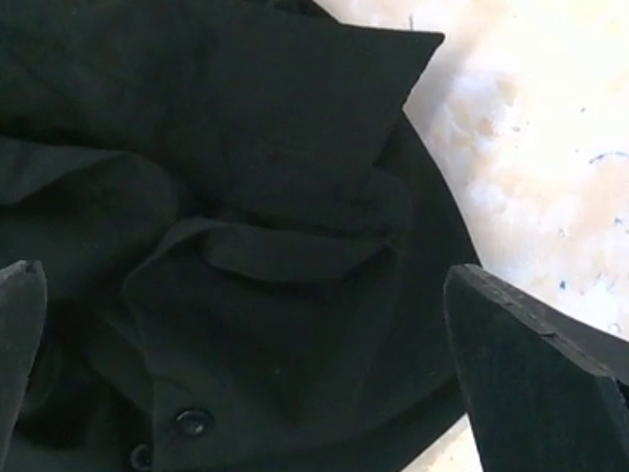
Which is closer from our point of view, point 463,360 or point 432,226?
point 463,360

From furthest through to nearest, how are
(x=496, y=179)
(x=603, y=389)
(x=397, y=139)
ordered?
(x=496, y=179)
(x=397, y=139)
(x=603, y=389)

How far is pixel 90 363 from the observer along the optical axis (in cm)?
25.5

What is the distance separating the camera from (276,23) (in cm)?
26.3

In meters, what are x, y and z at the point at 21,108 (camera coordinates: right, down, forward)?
(-0.117, -0.051, 0.260)

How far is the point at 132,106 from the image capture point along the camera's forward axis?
0.259m

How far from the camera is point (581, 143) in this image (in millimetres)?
299

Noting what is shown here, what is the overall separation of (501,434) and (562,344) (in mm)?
29

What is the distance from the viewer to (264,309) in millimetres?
253

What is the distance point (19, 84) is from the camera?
0.846ft

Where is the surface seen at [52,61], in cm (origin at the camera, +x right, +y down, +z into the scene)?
(-10.3, -6.8, 25.5)

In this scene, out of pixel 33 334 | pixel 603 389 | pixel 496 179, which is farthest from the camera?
pixel 496 179

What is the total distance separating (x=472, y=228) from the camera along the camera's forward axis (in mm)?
302

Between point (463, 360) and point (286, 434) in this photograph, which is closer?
point (463, 360)

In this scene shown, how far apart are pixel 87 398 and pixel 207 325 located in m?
0.053

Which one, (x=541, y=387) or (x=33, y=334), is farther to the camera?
(x=33, y=334)

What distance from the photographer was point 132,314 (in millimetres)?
252

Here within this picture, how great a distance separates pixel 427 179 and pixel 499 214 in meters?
0.045

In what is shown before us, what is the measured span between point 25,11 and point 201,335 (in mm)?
142

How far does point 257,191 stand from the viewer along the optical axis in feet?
0.844

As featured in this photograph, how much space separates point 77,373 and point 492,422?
0.172 metres

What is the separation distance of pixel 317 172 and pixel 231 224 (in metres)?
0.042

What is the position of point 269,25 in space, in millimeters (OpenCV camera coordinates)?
(-18, -83, 263)
